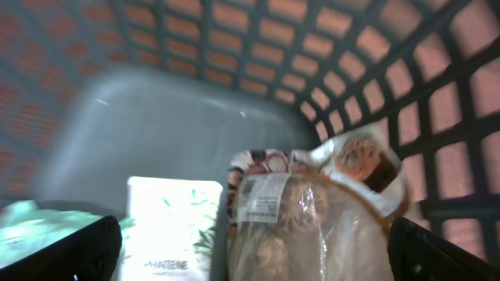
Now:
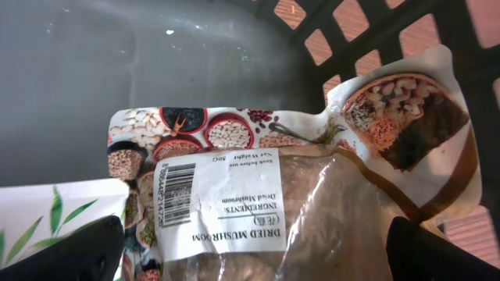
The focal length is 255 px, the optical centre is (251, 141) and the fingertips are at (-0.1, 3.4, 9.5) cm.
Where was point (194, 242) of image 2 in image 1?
[247, 215]
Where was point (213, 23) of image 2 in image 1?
[266, 112]
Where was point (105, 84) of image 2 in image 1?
[209, 137]
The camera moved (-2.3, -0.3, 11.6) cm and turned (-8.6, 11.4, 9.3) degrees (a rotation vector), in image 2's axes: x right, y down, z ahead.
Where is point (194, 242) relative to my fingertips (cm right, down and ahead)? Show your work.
Match in image 1: (247, 215)
Lens distortion: small
Without the rotation = (247, 215) rotated by (8.6, -11.4, -9.3) degrees = (205, 180)
Shift in y = 180 - 242 = -62 px
Pixels from centre = 180 - 141 = 39 px
Depth = (focal length * move down - pixels from centre * move ahead) / shift = (255 * (-0.3) - 39 * 11.6) / (-62) = (-76.5 - 452.4) / (-62) = -528.9 / (-62) = 8.5 cm
Right of the camera = (x - centre x) * depth / focal length = (194 - 251) * 8.5 / 255 = -1.9 cm
Down from the camera = (y - centre y) * depth / focal length = (242 - 141) * 8.5 / 255 = 3.4 cm
Offset = (right, down, depth) - fingertips = (-1.9, 3.4, 8.5) - (-0.1, 3.4, 9.5) = (-1.8, 0.0, -1.0) cm
Between the fingers? yes
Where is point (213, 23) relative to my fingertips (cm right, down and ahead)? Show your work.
Match in image 1: (266, 112)
Lens distortion: small
Without the rotation = (266, 112) rotated by (8.6, -11.4, -9.3) degrees = (207, 74)
Shift in y = 74 - 23 = 51 px
Pixels from centre = 74 - 141 = -67 px
Depth = (focal length * move down - pixels from centre * move ahead) / shift = (255 * (-0.3) - (-67) * 11.6) / 51 = (-76.5 - (-777.2)) / 51 = 700.7 / 51 = 13.7 cm
Right of the camera = (x - centre x) * depth / focal length = (213 - 251) * 13.7 / 255 = -2.0 cm
Down from the camera = (y - centre y) * depth / focal length = (23 - 141) * 13.7 / 255 = -6.3 cm
Offset = (right, down, depth) - fingertips = (-2.0, -6.3, 13.7) - (-0.1, 3.4, 9.5) = (-1.9, -9.7, 4.2) cm
Between the fingers? no
